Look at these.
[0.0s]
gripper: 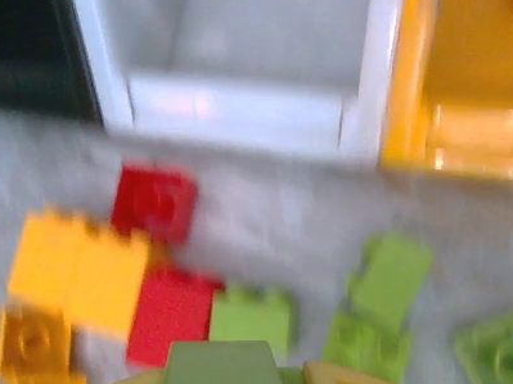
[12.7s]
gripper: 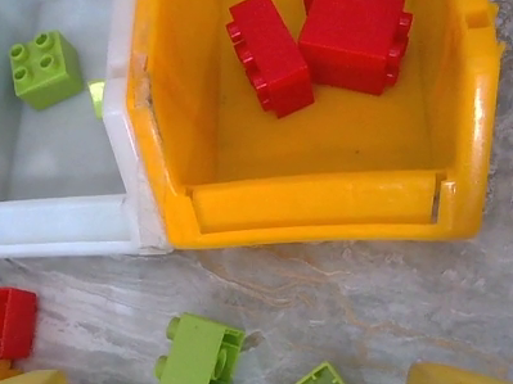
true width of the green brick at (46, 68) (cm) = 3.7
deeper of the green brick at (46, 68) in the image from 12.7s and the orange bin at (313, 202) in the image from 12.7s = green brick
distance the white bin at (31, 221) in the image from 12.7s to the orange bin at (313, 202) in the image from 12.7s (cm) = 12.3
